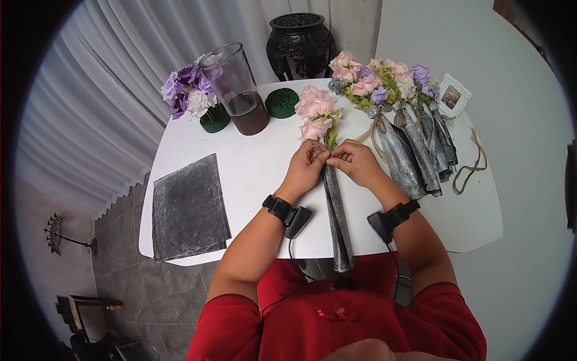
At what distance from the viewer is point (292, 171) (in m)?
0.37

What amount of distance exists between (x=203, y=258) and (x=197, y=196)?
16.7 cm

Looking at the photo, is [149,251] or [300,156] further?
[149,251]

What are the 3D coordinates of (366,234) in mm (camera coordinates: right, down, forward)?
(150, 105, 374)

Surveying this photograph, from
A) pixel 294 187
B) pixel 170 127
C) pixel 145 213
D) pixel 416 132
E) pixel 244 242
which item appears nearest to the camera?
pixel 244 242

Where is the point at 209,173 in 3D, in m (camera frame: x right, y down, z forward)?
(-0.240, -0.037, 0.467)

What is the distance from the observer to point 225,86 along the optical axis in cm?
42.5

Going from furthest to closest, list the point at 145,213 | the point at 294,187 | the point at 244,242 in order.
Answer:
the point at 145,213
the point at 294,187
the point at 244,242

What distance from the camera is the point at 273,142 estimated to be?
479 millimetres

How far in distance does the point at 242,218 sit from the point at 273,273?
237 millimetres

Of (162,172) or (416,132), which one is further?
(162,172)

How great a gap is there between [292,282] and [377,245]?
288 mm

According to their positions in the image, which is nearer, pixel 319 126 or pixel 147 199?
pixel 319 126

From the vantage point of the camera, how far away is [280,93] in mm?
497

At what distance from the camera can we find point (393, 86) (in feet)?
1.42

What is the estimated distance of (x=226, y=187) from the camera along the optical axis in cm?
44.9

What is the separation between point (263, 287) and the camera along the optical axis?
1.707ft

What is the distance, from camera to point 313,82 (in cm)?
54.4

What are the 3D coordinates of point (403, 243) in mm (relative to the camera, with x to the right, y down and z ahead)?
(204, 109, 304)

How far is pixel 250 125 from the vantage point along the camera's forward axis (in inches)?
17.85

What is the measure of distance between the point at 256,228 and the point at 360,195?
241mm

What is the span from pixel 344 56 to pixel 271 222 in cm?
48.8

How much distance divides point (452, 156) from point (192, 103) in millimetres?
699
